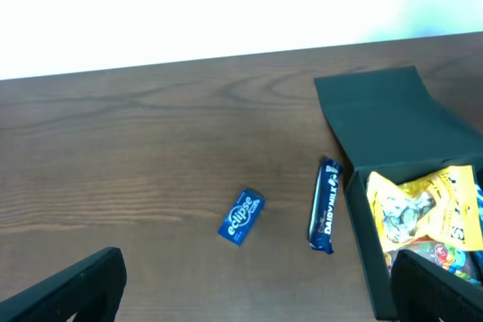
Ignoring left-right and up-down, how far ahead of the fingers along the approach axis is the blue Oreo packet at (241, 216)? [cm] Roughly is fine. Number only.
28
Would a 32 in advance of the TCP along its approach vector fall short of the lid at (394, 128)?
Nope
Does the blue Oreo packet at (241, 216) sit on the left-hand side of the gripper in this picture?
Yep
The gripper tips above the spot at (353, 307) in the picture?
Yep
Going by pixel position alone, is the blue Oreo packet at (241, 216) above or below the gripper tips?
Above
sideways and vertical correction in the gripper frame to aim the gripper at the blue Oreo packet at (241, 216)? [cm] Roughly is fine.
left: 2, then down: 19
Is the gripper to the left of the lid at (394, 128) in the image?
Yep
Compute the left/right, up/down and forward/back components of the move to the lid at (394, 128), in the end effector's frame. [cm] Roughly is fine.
right: 22, then down: 9, then forward: 37
